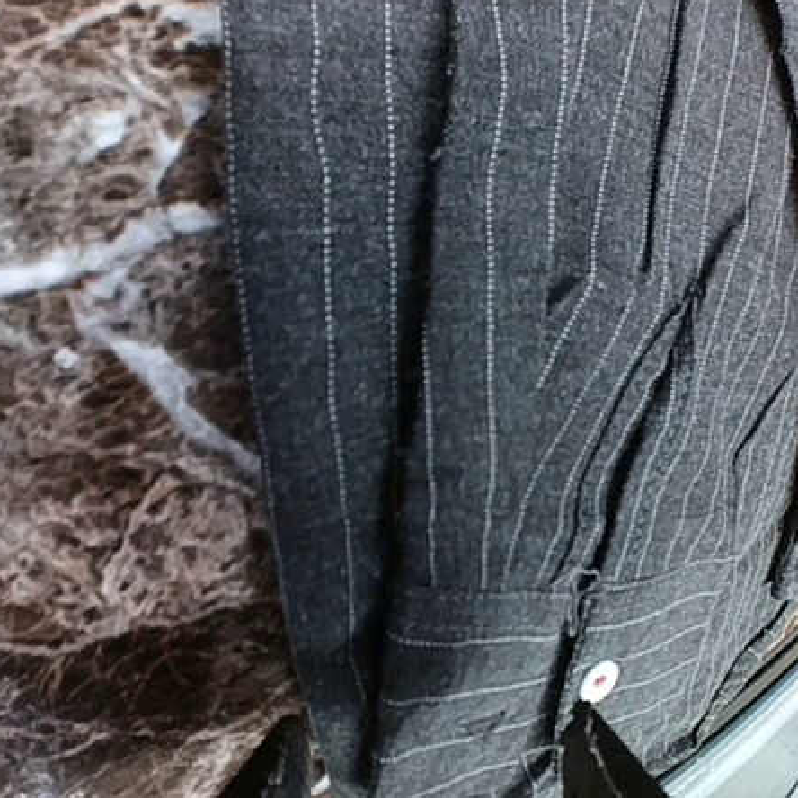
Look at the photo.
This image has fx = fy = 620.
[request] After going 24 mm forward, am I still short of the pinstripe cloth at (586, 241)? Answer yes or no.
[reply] Yes.
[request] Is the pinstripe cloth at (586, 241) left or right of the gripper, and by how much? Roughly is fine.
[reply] 23 mm right.
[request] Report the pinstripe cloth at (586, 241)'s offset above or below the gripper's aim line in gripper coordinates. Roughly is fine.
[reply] 74 mm up.
